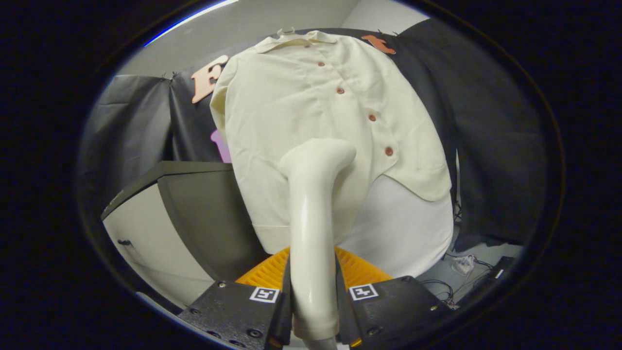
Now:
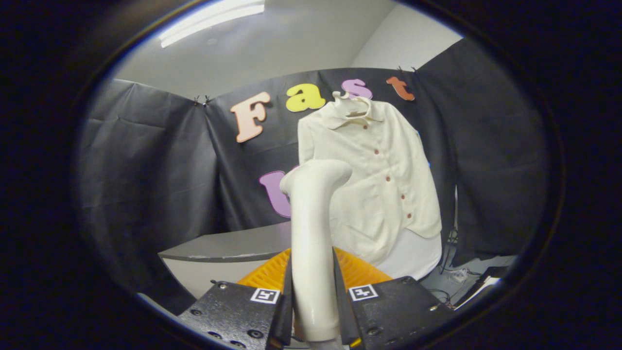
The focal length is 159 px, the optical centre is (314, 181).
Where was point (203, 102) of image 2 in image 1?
[170, 77]
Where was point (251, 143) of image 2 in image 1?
[205, 101]
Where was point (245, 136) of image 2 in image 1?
[199, 96]
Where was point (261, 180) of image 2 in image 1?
[212, 137]
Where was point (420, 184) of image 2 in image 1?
[401, 107]
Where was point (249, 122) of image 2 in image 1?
[205, 83]
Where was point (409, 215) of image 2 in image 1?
[388, 150]
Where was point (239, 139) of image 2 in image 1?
[194, 100]
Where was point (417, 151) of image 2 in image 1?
[389, 69]
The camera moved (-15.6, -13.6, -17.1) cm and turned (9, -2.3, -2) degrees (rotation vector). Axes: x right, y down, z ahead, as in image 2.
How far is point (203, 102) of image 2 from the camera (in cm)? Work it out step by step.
Same point in image 1: (170, 77)
Lens distortion: too large to triangulate
Depth by eye ~ 82.3 cm
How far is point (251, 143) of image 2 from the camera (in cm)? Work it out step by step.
Same point in image 1: (205, 101)
Lens distortion: too large to triangulate
Depth by eye ~ 80.9 cm
